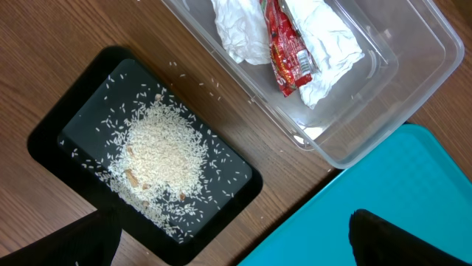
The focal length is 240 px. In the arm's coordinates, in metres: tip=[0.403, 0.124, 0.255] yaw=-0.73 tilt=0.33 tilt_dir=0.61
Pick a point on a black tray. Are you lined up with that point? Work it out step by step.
Black tray: at (64, 133)
Where the gripper would land: (222, 131)
Offset right in the image ≈ -0.226 m
Offset up in the image ≈ -0.002 m
Image right, in the arm's axes = (cos(yaw), sin(yaw)) = (cos(-0.73), sin(-0.73)) = (0.745, -0.667)
Image up, in the arm's axes = (-sin(yaw), cos(yaw)) = (0.667, 0.745)
Move = offset right × image right + offset up × image up = -0.226 × (0.745, -0.667) + (-0.002) × (0.667, 0.745) = (-0.170, 0.149) m
New position = tip + move = (0.403, 0.124) + (-0.170, 0.149) = (0.233, 0.273) m
Distance to move = √((-0.170)² + 0.149²) = 0.226 m
Lined up (within 0.02 m)? 0.226 ≥ 0.02, so no
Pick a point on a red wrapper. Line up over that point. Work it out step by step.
Red wrapper: at (292, 63)
Where the gripper would land: (222, 131)
Offset right in the image ≈ 0.093 m
Offset up in the image ≈ 0.097 m
Image right, in the arm's axes = (cos(yaw), sin(yaw)) = (cos(-0.73), sin(-0.73)) = (0.745, -0.667)
Image up, in the arm's axes = (-sin(yaw), cos(yaw)) = (0.667, 0.745)
Move = offset right × image right + offset up × image up = 0.093 × (0.745, -0.667) + 0.097 × (0.667, 0.745) = (0.134, 0.010) m
New position = tip + move = (0.403, 0.124) + (0.134, 0.010) = (0.537, 0.134) m
Distance to move = √(0.134² + 0.010²) = 0.134 m
Lined up before moving (within 0.02 m)? 0.134 ≥ 0.02, so no
